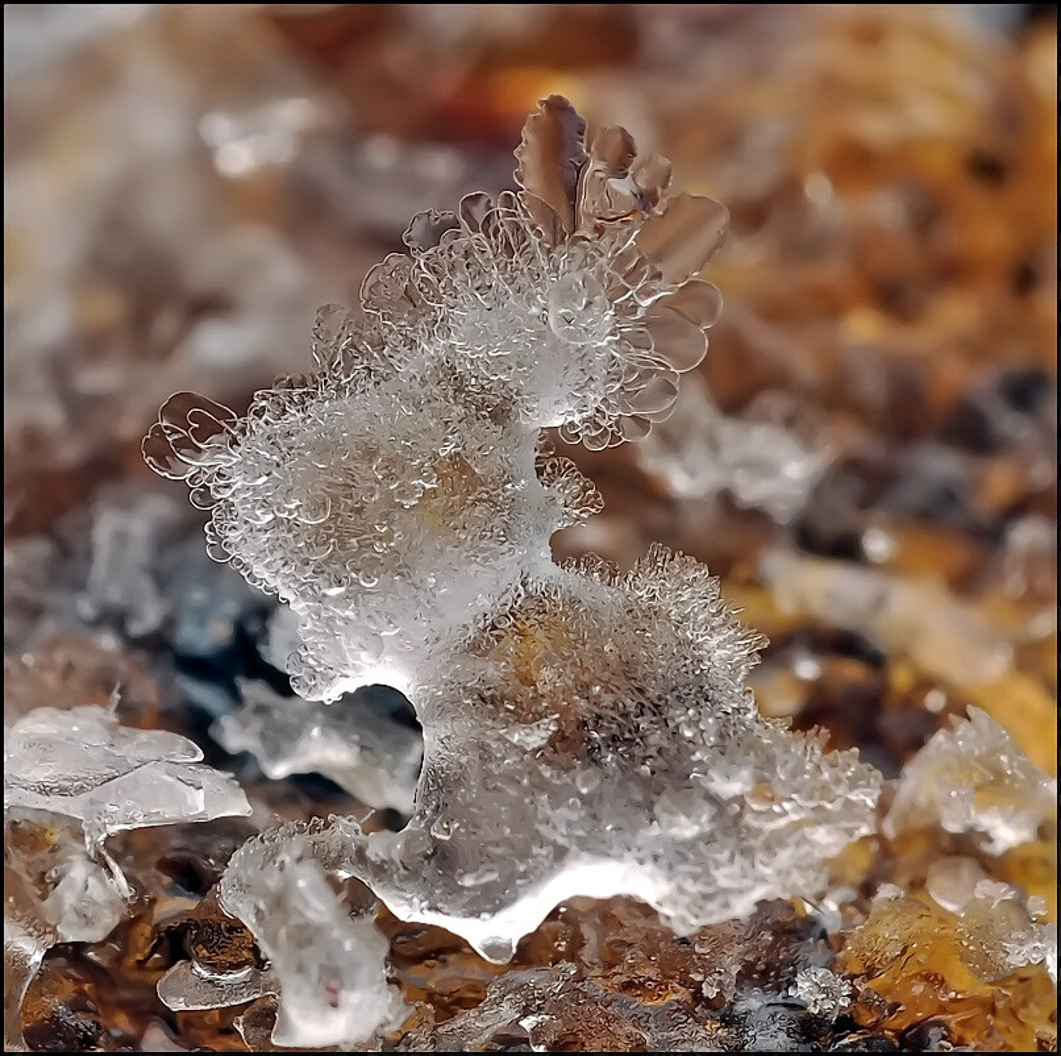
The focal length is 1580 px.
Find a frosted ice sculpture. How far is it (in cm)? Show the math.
Pixel: (473, 570)
Endpoints: (427, 215), (611, 893)
Apparent size = √((611 - 427)² + (893 - 215)²) = 703 px
Actual size ≈ 2.5 cm
Distance from the camera = focal length · actual size / apparent size = 1580 · 2.5 / 703 = 5.6 cm
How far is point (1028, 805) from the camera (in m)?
0.072
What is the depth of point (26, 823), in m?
0.066
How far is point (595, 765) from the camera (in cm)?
5.6
